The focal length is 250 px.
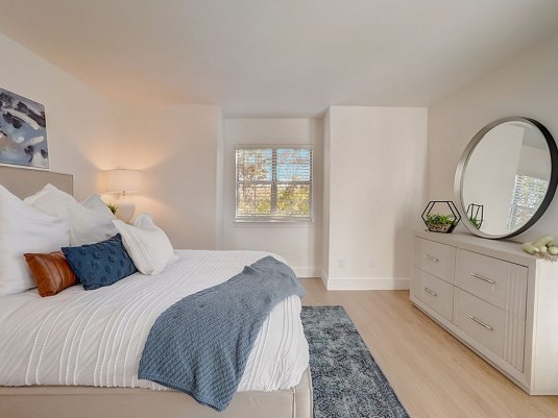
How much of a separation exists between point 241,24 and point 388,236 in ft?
9.41

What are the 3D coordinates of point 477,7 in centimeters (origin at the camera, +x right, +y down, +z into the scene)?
(126, -128, 160)

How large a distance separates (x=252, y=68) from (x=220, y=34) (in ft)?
1.65

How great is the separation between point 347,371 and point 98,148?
337 centimetres

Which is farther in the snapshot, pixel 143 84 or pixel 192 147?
pixel 192 147

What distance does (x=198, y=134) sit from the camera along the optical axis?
327 cm

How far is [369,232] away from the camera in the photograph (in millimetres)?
3339

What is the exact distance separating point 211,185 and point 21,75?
1914 millimetres

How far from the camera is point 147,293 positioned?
122cm

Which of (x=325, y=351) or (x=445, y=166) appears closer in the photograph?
(x=325, y=351)

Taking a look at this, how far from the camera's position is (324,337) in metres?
2.12

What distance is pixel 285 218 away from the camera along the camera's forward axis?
3.77 metres

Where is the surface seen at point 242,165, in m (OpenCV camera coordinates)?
(-0.55, -0.66, 3.76)

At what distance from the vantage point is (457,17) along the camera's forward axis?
5.50 ft

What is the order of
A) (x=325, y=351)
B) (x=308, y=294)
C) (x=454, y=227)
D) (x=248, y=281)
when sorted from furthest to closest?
(x=308, y=294) → (x=454, y=227) → (x=325, y=351) → (x=248, y=281)

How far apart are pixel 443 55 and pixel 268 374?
2686 mm

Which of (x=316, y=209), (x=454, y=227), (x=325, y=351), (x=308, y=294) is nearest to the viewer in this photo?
(x=325, y=351)

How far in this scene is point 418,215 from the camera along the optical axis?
3.33 metres

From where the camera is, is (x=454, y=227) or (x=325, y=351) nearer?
(x=325, y=351)

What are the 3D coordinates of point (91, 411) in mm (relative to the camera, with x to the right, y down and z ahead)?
(-745, 802, 985)

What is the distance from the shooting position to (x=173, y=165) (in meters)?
3.27

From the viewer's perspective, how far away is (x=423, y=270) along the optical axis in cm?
264

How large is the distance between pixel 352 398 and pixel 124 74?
329 centimetres
